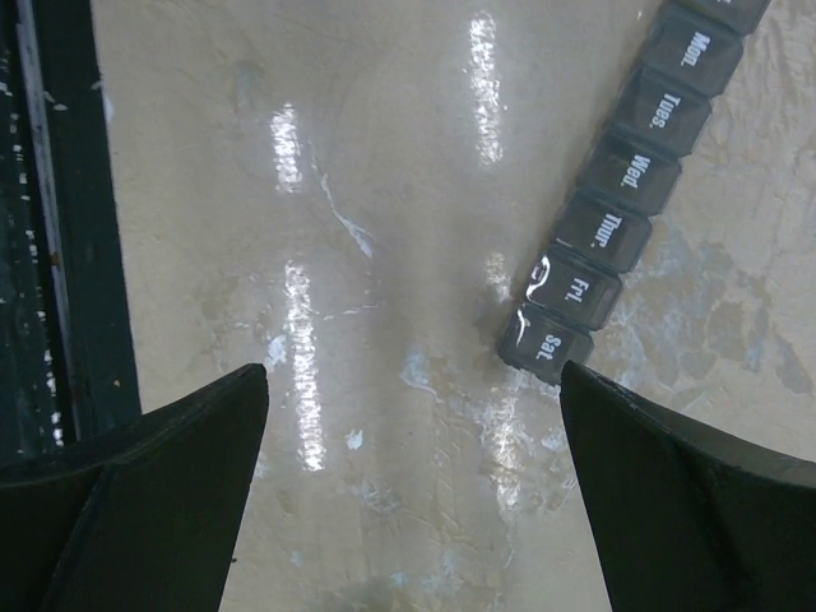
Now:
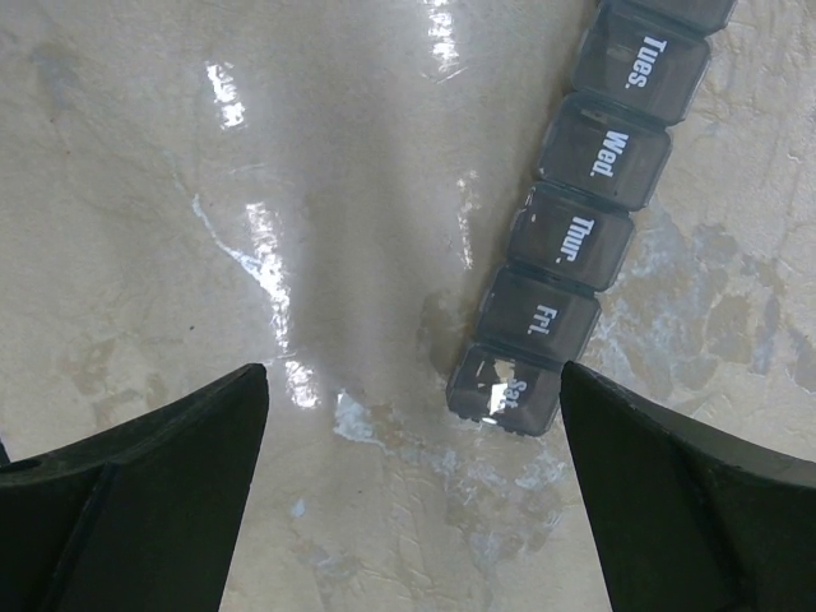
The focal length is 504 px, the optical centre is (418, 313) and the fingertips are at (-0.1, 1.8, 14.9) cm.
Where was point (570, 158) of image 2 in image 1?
[606, 171]
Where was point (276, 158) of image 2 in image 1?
[387, 156]
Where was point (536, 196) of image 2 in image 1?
[578, 196]
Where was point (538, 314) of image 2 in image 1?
[574, 285]
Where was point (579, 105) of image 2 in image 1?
[615, 134]
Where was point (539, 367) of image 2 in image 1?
[572, 329]
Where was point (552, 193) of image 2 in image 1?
[591, 194]
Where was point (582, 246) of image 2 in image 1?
[611, 236]
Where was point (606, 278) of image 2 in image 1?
[628, 264]
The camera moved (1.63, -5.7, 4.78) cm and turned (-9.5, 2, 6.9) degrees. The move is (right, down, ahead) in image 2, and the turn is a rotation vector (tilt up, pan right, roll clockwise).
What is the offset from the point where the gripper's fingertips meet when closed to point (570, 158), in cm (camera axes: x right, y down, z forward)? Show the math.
In image 1: (606, 171)
Lens distortion: small
With the camera's turn undone = (606, 171) rotated by (9.5, -2, -6.9) degrees = (574, 56)
Parallax in y = 56 - 158 = -102 px
Pixels from centre = 56 - 313 = -257 px
Depth = (focal length * move down - pixels from centre * move ahead) / parallax = (504 * (-5.7) - (-257) * 4.78) / (-102) = (-2872.8 - (-1228.46)) / (-102) = -1644.34 / (-102) = 16.1 cm
Right of the camera = (x - centre x) * depth / focal length = (570 - 418) * 16.1 / 504 = 4.9 cm
Down from the camera = (y - centre y) * depth / focal length = (158 - 313) * 16.1 / 504 = -5.0 cm
From the fingertips = (right, down, depth) - fingertips = (4.9, -5.0, 16.1) - (-0.1, 1.8, 14.9) = (5.0, -6.8, 1.2) cm
Would closing now pinch that exact spot? no
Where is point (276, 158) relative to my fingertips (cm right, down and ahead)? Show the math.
In image 1: (387, 156)
Lens distortion: small
With the camera's turn undone = (387, 156) rotated by (9.5, -2, -6.9) degrees = (341, 64)
Parallax in y = 64 - 158 = -94 px
Pixels from centre = 64 - 313 = -249 px
Depth = (focal length * move down - pixels from centre * move ahead) / parallax = (504 * (-5.7) - (-249) * 4.78) / (-94) = (-2872.8 - (-1190.22)) / (-94) = -1682.58 / (-94) = 17.9 cm
Right of the camera = (x - centre x) * depth / focal length = (276 - 418) * 17.9 / 504 = -5.0 cm
Down from the camera = (y - centre y) * depth / focal length = (158 - 313) * 17.9 / 504 = -5.5 cm
From the fingertips = (right, down, depth) - fingertips = (-5.0, -5.5, 17.9) - (-0.1, 1.8, 14.9) = (-4.9, -7.3, 3.0) cm
Would closing now pinch that exact spot? no
